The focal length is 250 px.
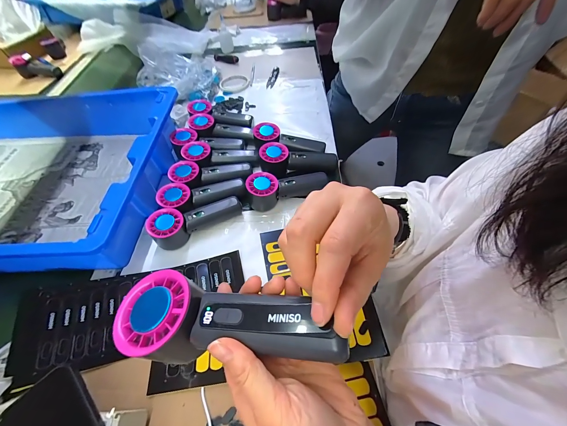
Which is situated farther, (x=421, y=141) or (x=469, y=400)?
(x=421, y=141)

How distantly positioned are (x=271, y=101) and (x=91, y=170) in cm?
49.8

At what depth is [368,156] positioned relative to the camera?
2.830 feet

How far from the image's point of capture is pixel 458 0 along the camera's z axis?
1.117 feet

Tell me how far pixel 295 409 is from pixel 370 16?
0.596 m

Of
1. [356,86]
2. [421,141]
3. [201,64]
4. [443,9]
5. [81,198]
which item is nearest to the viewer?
[443,9]

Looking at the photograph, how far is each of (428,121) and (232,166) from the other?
40.5cm

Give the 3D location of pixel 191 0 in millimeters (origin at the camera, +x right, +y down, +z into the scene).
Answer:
(-416, -957, 1115)

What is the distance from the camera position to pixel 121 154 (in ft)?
2.109

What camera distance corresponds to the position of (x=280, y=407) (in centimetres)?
13.6

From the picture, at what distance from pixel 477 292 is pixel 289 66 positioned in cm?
76.6

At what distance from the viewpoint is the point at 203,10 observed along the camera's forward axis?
1.077 m

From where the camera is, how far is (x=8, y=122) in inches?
23.53

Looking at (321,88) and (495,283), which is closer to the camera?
(495,283)

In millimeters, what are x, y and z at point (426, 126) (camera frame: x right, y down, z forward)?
(298, -180, 513)

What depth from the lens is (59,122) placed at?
605 millimetres

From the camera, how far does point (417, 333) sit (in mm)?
255

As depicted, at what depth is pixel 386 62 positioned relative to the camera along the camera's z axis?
409 mm

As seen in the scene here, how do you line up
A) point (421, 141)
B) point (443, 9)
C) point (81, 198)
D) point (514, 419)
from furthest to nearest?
point (81, 198)
point (421, 141)
point (443, 9)
point (514, 419)

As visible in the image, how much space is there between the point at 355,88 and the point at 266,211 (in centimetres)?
30.7

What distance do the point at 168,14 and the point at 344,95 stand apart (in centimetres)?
107.1

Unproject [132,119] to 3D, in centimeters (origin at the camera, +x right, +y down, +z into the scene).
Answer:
(-36.8, -22.9, 60.3)

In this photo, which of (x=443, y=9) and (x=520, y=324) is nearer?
(x=520, y=324)
